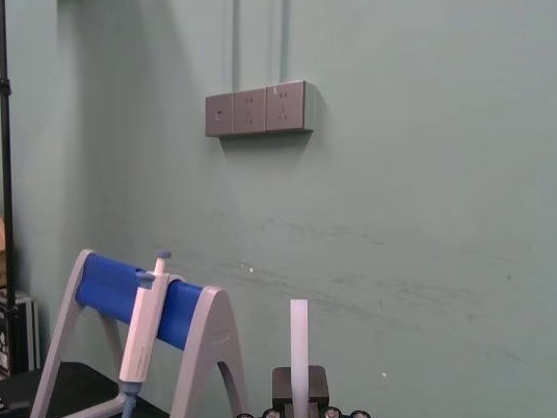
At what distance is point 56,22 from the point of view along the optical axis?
1378mm

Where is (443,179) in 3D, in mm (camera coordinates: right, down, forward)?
(253, -45, 633)

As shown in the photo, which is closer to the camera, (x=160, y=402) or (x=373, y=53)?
(x=373, y=53)

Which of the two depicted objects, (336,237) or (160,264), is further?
(336,237)

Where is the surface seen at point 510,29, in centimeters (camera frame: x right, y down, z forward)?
(31.9, -24.6, 57.6)

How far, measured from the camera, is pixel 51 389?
22.04 inches

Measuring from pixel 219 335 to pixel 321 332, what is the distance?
39.1 cm

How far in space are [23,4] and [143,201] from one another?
40.29 inches

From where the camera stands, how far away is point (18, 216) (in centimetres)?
165.5

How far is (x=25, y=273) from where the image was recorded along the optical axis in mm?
1636

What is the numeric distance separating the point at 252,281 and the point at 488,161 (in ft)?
1.68

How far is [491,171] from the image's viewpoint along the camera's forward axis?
59.1cm

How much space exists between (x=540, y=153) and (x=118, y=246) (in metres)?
1.06

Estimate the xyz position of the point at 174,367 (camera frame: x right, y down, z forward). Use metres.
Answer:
(-0.272, 0.413, 1.039)

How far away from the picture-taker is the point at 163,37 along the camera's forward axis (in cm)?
103.3

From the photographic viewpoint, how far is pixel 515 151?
1.877 ft

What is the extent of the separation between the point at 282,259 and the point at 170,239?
0.36m

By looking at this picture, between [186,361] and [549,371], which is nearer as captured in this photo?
[186,361]

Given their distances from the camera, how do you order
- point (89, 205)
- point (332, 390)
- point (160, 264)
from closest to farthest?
point (160, 264), point (332, 390), point (89, 205)

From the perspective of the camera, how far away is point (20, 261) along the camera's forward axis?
1.66 m

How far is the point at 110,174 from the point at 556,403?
115.9cm

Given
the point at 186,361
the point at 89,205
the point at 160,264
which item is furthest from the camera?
the point at 89,205

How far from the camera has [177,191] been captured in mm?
1023
